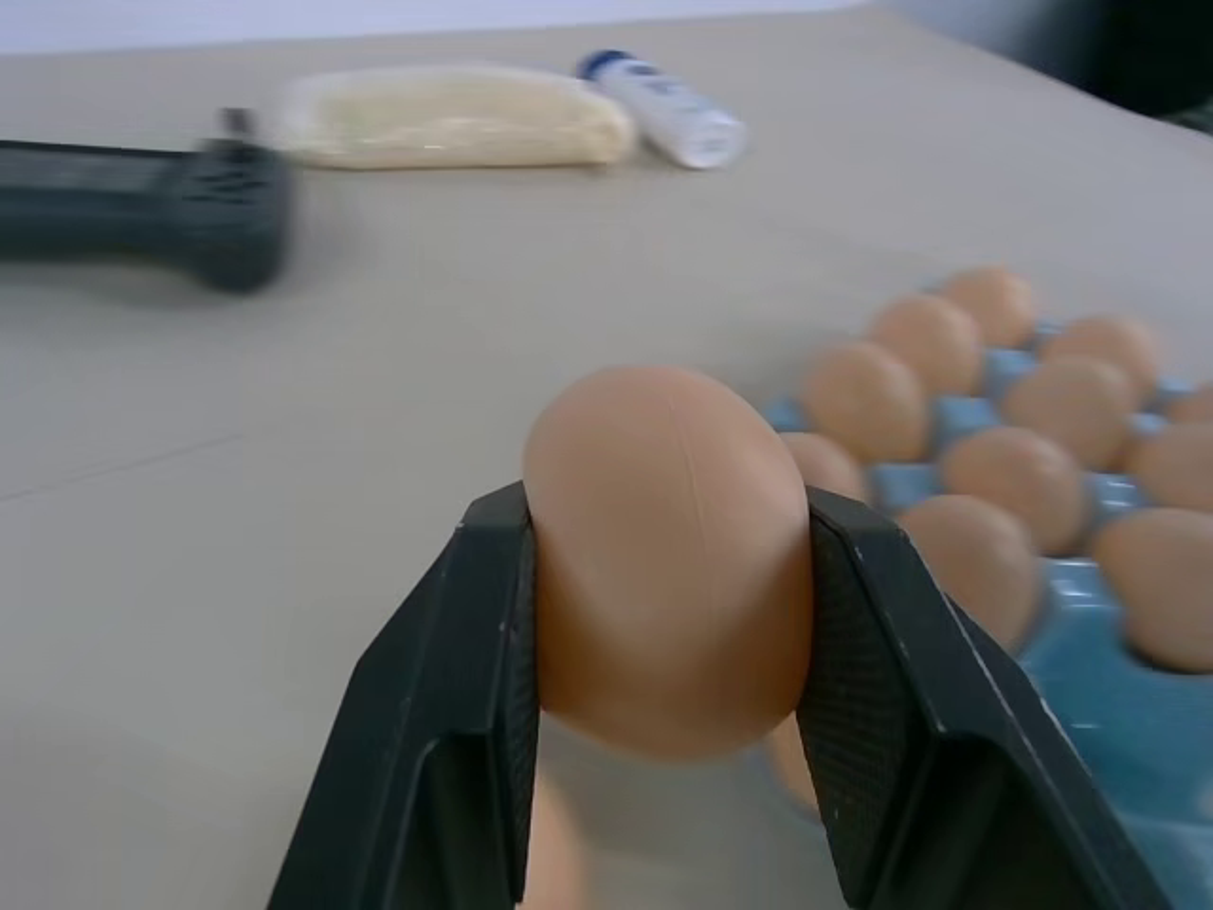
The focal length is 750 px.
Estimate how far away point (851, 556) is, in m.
0.076
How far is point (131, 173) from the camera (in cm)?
31.4
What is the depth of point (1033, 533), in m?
0.197
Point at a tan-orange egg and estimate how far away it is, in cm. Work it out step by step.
Position in the image: (1005, 465)
Endpoints: (963, 440), (1084, 522)
Size in the image = √((1084 - 963)² + (522 - 440)²) = 146 px
Real size ≈ 4.0 cm
Depth = focal length · real size / size in the image = 750 · 4.0 / 146 = 20.5 cm
